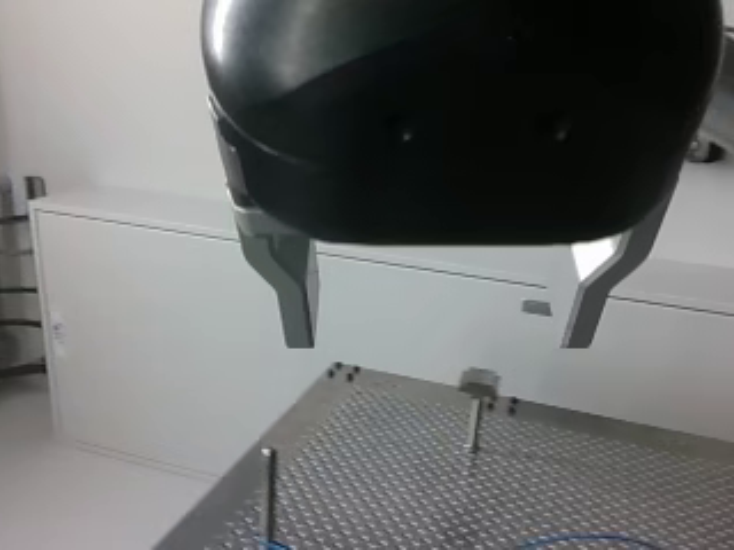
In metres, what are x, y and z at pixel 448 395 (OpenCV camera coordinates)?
(0.117, 0.174, 0.995)

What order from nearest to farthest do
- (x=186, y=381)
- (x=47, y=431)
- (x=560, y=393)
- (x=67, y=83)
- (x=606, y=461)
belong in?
(x=606, y=461)
(x=560, y=393)
(x=186, y=381)
(x=67, y=83)
(x=47, y=431)

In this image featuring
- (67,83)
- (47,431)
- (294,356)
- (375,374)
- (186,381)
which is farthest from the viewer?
(47,431)

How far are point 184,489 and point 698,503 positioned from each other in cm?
140.1

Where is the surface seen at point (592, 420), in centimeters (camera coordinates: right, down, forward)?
(31.1, 20.1, 94.8)

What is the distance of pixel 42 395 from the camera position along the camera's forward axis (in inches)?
89.80

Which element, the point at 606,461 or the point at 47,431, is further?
the point at 47,431

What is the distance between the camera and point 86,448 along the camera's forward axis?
199.4cm

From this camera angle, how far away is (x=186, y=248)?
165.9 centimetres

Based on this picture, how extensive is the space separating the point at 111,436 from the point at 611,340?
135.9cm

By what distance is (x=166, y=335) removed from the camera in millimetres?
1766

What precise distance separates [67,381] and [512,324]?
4.072ft

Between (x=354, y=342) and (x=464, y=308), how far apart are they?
0.912ft

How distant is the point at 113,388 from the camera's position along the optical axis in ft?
6.183

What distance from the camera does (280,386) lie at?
1699 mm

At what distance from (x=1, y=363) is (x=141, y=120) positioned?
0.961 meters

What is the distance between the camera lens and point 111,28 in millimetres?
1839

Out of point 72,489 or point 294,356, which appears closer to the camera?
point 294,356

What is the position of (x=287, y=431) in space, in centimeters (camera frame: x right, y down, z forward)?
(-10.0, 19.9, 87.9)

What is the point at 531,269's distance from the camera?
1.477 meters

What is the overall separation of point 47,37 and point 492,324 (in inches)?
55.41

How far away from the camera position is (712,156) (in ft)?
4.544

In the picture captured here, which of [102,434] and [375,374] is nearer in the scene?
[375,374]
